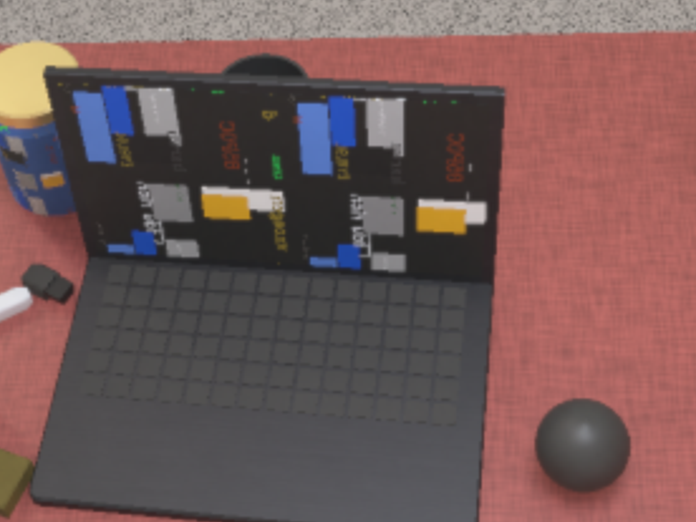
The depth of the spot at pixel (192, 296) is 107.6 cm.
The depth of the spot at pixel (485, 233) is 103.2 cm.
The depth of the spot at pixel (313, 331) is 105.4 cm.
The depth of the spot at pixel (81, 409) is 102.7 cm.
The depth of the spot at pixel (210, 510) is 98.0 cm.
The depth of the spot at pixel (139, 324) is 106.5 cm.
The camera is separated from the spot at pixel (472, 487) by 98.2 cm.
